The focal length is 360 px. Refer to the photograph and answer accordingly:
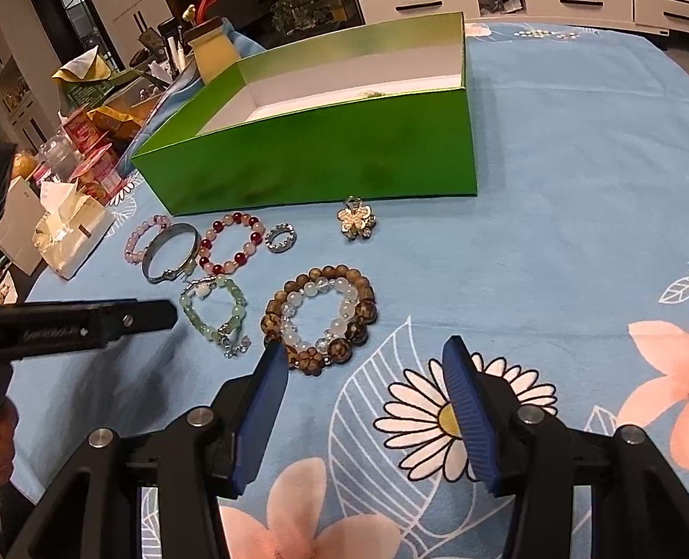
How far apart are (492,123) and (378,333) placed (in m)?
0.20

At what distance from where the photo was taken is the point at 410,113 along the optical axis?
0.18 metres

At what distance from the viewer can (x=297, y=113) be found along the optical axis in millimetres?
194

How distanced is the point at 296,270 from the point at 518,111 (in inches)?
8.85

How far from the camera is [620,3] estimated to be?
3.147 feet

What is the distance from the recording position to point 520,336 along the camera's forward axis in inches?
5.93

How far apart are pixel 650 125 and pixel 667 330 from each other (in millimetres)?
200

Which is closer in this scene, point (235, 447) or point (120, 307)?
point (235, 447)

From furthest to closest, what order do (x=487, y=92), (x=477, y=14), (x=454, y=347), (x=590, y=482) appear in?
(x=477, y=14), (x=487, y=92), (x=454, y=347), (x=590, y=482)

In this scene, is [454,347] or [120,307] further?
[120,307]

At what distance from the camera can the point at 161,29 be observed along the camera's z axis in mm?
477

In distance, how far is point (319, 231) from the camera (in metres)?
0.24

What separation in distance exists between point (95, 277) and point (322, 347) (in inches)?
10.89

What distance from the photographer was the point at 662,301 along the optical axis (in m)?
0.13

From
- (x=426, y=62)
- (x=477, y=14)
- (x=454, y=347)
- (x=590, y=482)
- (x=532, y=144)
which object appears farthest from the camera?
(x=477, y=14)

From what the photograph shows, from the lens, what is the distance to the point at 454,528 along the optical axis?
11.0 cm

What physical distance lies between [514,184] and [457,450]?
0.540ft

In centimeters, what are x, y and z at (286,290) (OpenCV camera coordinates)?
(-3.3, 0.6, 20.7)

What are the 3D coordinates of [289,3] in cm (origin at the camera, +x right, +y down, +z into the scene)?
(-33.3, -151.0, 156.2)

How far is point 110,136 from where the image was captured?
1.589 feet

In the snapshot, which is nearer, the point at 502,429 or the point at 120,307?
the point at 502,429

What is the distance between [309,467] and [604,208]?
0.699 feet

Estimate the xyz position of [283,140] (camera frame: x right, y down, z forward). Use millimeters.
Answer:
(-39, -87, 214)
